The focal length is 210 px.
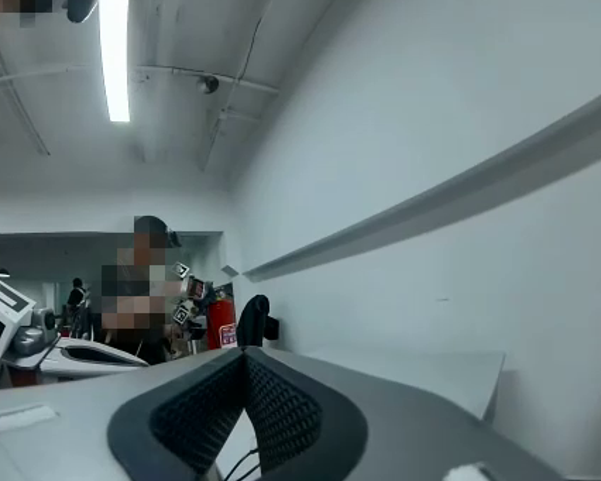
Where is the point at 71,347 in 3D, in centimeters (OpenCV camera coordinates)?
(-21.5, 10.8, 11.6)

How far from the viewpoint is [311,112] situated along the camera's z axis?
1.544 metres

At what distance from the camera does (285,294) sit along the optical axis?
224.2cm

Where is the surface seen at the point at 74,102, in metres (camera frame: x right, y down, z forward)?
(-2.371, -1.595, 1.228)

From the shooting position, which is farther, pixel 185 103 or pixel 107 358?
pixel 185 103

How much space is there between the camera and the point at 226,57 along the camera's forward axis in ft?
4.963

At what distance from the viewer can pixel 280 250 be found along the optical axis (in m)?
2.006

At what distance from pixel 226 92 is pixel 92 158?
225.6 cm

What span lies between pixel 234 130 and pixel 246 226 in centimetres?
125.8

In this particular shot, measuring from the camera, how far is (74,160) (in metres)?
1.839

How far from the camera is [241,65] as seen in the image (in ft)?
4.803

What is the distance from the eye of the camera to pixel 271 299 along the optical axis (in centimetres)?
251.0

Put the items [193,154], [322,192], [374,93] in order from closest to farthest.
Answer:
[374,93]
[322,192]
[193,154]

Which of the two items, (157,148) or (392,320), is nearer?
(392,320)

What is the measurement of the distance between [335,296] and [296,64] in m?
2.057

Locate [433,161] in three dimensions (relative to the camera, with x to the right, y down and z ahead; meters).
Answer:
(0.603, -0.343, 0.878)

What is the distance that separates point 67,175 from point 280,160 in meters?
3.017

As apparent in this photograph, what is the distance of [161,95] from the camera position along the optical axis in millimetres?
1606

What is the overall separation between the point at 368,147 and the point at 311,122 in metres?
0.629

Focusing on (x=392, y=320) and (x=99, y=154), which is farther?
(x=99, y=154)

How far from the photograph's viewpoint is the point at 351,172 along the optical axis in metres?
1.278

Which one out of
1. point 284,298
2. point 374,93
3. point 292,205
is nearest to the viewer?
point 374,93

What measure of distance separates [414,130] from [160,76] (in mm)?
2137
